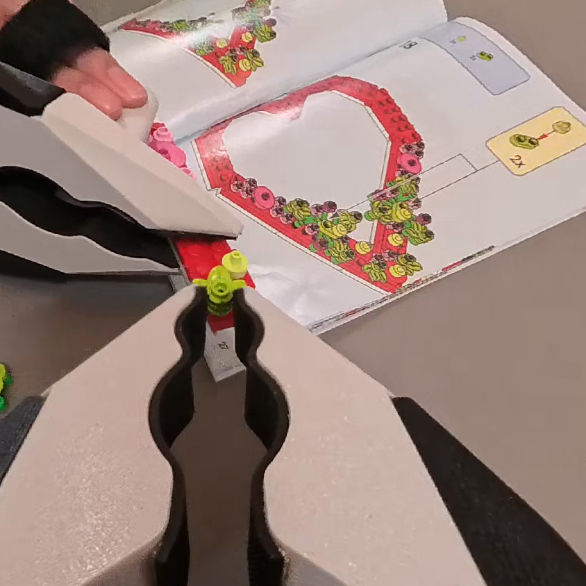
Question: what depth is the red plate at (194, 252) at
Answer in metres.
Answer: ~0.171 m

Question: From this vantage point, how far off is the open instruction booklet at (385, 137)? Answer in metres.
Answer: ~0.241 m

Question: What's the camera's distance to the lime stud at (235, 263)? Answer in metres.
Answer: ~0.162 m

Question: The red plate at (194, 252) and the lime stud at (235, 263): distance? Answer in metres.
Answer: ~0.017 m

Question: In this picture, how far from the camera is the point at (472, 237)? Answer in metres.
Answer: ~0.211 m

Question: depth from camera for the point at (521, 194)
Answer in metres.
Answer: ~0.220 m

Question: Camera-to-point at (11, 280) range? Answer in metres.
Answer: ~0.222 m

